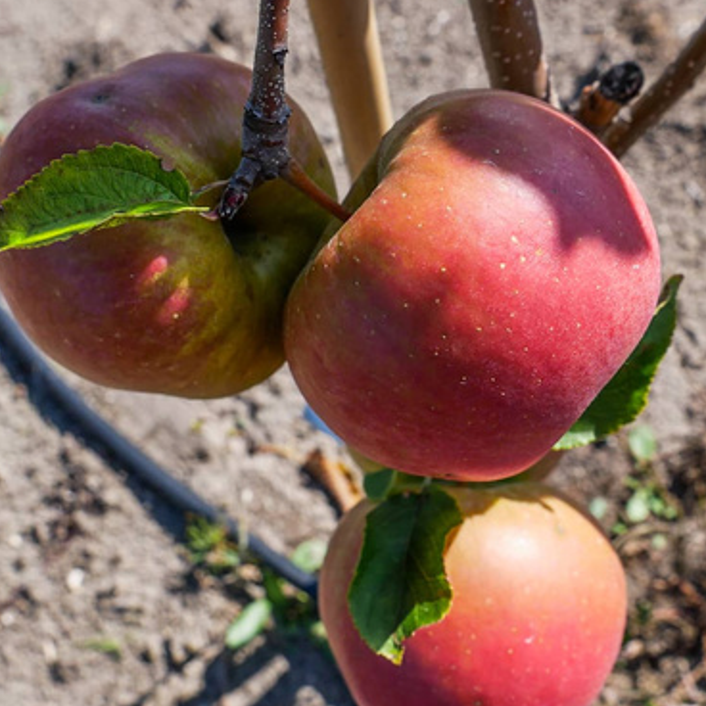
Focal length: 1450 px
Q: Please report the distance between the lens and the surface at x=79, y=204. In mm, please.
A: 284 mm
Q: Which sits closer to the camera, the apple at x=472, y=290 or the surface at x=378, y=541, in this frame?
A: The apple at x=472, y=290
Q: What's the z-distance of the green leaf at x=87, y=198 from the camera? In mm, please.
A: 285 mm
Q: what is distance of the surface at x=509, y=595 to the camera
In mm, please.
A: 407 mm
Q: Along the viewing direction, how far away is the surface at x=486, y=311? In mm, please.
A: 298 mm
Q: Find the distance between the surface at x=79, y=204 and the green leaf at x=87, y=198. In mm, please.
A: 2 mm
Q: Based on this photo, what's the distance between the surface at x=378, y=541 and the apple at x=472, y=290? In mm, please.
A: 107 mm
